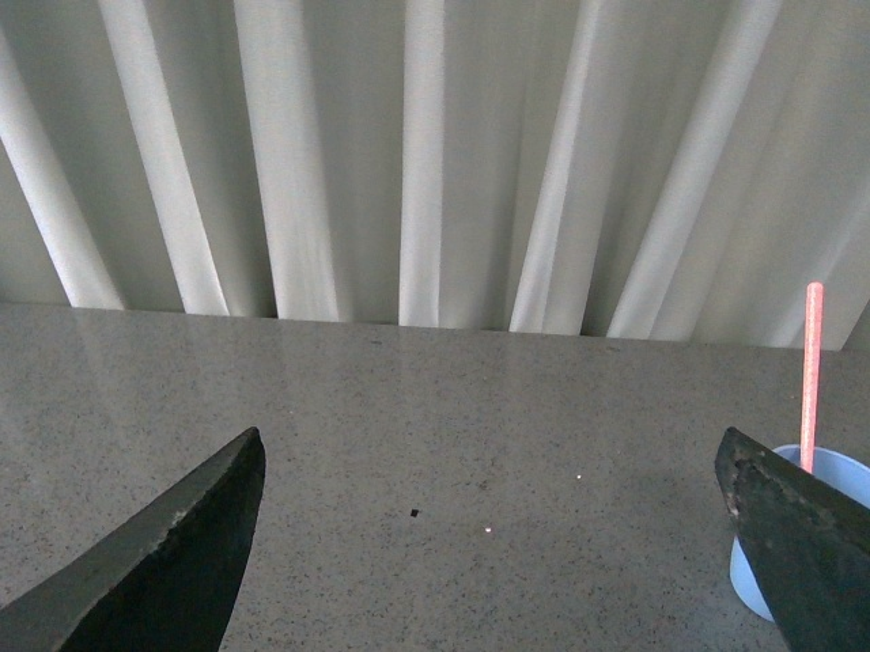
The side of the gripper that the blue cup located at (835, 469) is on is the right.
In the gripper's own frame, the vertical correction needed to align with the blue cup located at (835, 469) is 7.0 inches down.
